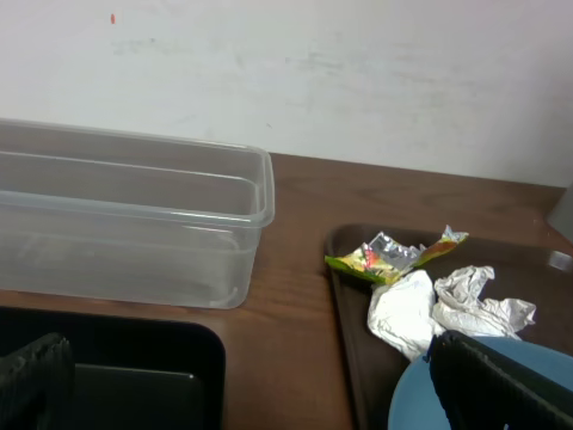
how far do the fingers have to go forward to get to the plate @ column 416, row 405 About 0.085m along the axis.
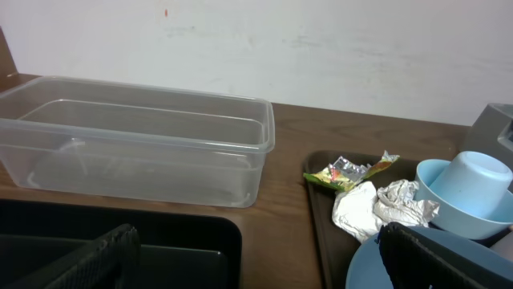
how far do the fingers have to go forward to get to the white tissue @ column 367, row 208 About 0.178m along the axis.
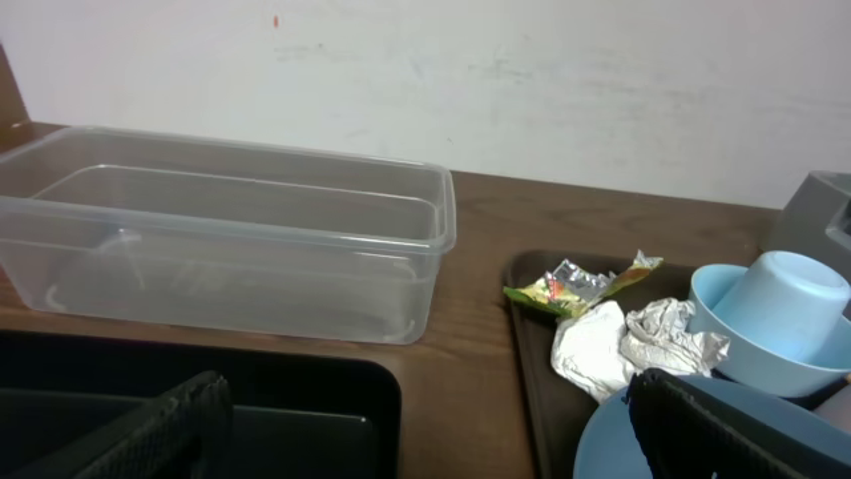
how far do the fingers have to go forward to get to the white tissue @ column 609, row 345 About 0.178m along the axis.
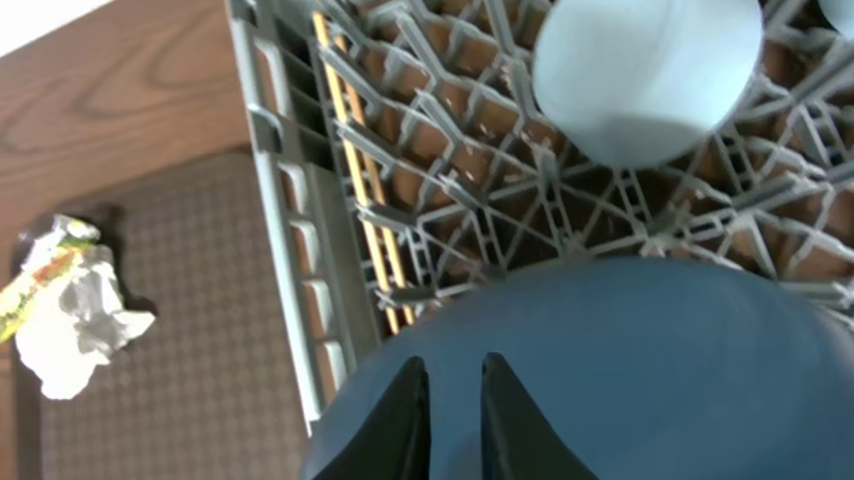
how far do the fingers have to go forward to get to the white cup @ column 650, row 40 About 0.157m along the axis.
